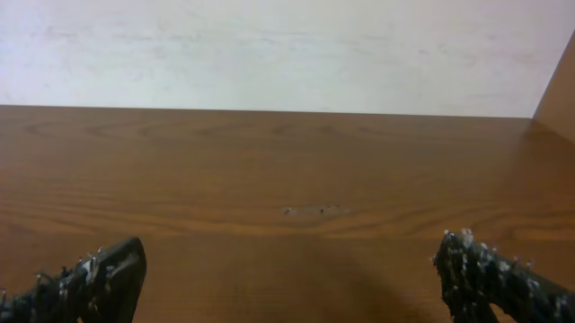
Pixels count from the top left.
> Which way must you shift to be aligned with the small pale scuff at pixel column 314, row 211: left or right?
right
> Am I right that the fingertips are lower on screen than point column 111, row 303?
no
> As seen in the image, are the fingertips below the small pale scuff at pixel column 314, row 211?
yes
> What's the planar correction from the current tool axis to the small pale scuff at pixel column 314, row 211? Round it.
right: 1 in, down: 5 in
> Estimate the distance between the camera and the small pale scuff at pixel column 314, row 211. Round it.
14 in
